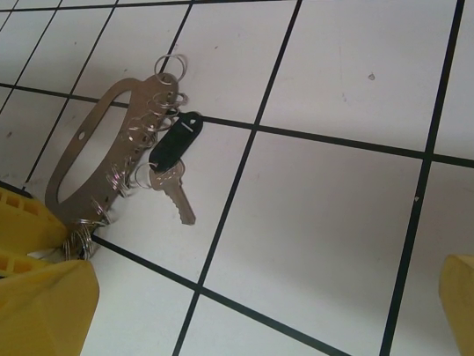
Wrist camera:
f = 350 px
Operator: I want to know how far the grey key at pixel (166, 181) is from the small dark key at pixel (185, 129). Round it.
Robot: 4 centimetres
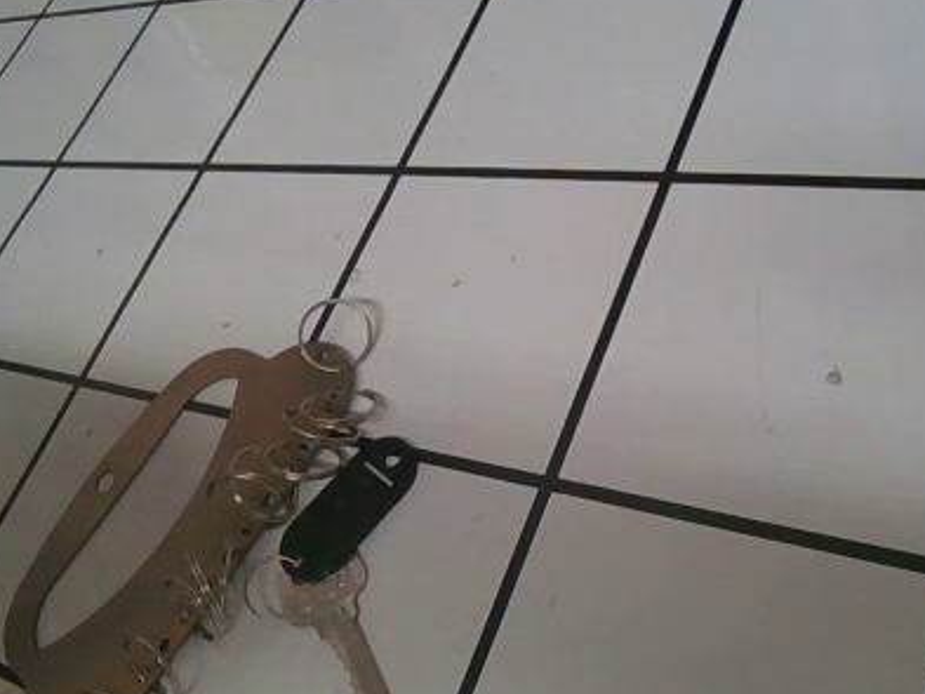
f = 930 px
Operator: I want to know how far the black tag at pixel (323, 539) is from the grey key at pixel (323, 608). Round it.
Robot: 2 centimetres
